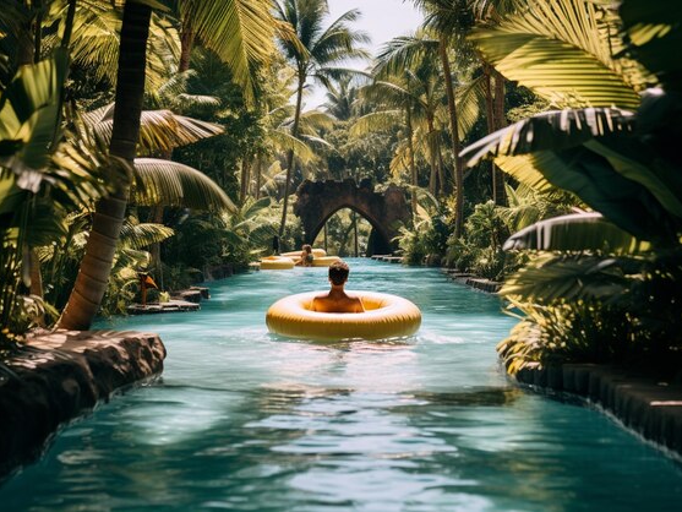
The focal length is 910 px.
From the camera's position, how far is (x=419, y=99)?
37.9 metres

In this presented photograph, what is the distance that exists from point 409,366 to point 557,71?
152 inches

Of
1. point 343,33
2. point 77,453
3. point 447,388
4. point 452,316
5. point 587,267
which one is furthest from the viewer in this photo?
point 343,33

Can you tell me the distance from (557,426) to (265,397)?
2.61 m

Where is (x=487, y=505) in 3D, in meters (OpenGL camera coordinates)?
(0.80, -1.35, -4.92)

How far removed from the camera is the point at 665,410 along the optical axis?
5946mm

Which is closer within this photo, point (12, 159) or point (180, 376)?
point (12, 159)

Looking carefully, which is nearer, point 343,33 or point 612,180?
point 612,180

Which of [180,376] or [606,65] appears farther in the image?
[180,376]

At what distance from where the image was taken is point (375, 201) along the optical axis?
163ft

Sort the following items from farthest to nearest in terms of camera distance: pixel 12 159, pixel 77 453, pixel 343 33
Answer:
pixel 343 33
pixel 77 453
pixel 12 159

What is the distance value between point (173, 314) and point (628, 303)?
36.1 ft

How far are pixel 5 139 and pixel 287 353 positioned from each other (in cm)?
616

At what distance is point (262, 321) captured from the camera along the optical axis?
51.3 ft

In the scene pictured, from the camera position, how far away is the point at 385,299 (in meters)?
12.9

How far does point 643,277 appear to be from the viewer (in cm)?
706

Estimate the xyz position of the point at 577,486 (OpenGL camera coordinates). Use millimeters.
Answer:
(1385, -1352, -5308)

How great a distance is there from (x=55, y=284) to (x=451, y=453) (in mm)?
8178

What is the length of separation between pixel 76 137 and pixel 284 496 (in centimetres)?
376

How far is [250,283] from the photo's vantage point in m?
26.3

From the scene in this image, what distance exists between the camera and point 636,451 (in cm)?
609

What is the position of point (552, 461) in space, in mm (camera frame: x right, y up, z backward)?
(1381, -1337, -5905)

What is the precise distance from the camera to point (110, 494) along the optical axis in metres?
5.06
